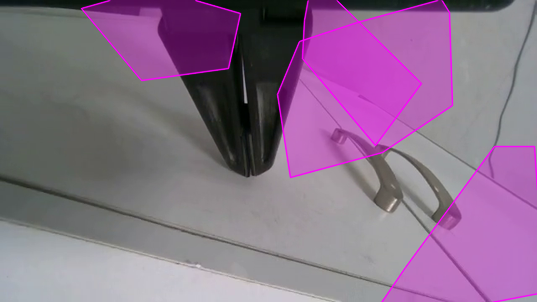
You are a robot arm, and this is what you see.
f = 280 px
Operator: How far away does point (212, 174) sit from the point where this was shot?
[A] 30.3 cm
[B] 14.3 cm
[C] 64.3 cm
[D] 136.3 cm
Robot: B
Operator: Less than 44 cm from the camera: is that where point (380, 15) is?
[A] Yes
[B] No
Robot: B
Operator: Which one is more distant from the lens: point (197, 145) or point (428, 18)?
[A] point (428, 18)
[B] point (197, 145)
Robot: A
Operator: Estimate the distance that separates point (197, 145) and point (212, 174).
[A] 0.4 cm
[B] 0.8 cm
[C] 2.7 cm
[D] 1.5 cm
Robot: C
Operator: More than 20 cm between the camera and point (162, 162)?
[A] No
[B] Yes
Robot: A
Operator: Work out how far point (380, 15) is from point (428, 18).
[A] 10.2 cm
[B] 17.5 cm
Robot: B
